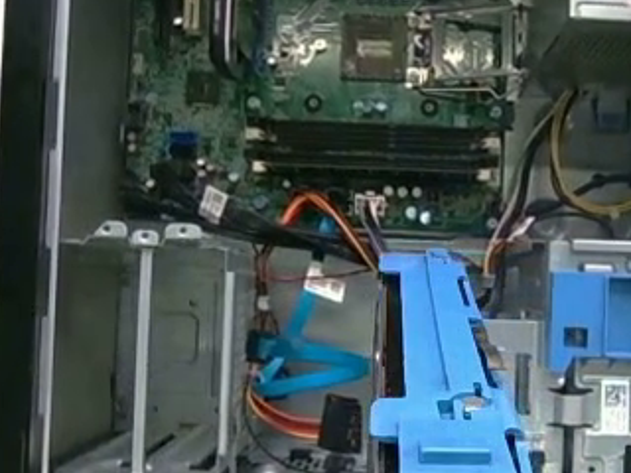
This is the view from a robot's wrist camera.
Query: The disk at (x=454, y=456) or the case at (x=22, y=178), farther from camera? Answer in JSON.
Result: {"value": "case"}
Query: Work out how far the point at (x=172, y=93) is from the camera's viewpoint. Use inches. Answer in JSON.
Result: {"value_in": 20.4}
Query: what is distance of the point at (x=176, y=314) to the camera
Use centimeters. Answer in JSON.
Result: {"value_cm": 52.3}
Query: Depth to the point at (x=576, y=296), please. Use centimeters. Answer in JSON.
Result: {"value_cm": 33.9}
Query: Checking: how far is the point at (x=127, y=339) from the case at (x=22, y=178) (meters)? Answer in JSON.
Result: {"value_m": 0.188}
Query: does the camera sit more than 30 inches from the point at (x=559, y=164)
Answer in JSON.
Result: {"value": false}
